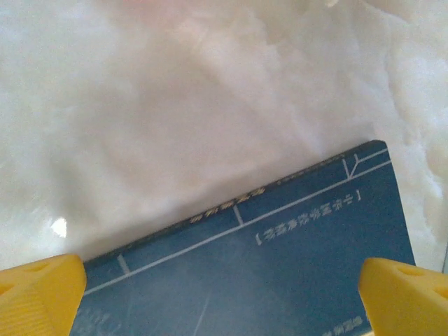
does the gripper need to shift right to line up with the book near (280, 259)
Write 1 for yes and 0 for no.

1

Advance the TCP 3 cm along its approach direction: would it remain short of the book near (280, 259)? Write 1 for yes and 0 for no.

0

